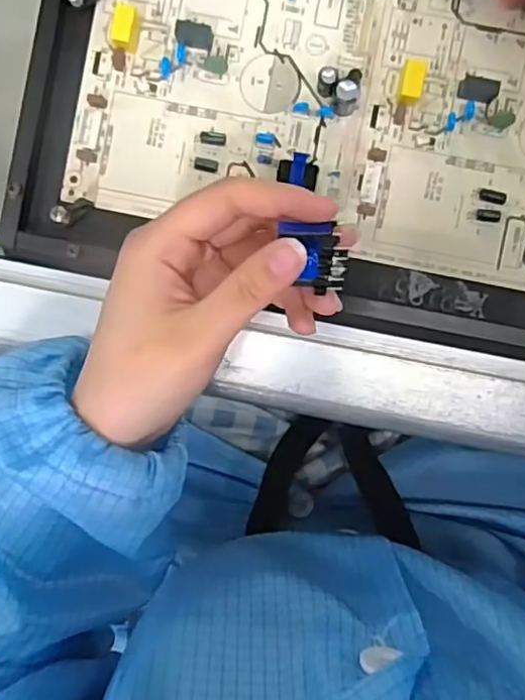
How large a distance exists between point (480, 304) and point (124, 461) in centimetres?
19.3

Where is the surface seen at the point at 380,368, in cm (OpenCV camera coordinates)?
(5.9, 0.9, 31.8)

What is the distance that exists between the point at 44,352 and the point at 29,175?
0.10 meters

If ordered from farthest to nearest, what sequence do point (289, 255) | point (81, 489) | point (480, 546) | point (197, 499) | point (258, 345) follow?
point (197, 499)
point (480, 546)
point (258, 345)
point (81, 489)
point (289, 255)

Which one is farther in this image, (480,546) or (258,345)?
(480,546)

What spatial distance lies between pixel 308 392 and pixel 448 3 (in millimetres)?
211

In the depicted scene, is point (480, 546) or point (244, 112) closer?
point (244, 112)

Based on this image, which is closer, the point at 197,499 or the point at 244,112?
the point at 244,112

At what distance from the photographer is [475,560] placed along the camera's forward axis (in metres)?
0.44

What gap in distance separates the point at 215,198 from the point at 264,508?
28.9 centimetres

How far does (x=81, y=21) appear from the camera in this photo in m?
0.32

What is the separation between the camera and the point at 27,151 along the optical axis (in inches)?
12.56

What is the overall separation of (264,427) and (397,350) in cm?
21.3

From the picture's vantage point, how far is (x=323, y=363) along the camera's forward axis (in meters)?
0.32

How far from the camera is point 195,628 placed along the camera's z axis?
266mm

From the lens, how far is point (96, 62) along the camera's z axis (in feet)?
1.05

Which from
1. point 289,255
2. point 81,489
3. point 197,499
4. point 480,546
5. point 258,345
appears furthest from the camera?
point 197,499

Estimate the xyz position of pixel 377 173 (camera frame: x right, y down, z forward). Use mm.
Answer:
(58, -90, 317)

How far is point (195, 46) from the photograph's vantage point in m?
0.32

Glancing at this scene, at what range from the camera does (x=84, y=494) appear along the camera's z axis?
0.24 metres

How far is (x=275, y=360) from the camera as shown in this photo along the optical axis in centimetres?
32.1

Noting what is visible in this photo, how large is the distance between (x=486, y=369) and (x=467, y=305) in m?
0.03

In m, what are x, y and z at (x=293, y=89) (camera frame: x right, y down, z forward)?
(0.016, -0.135, 0.320)
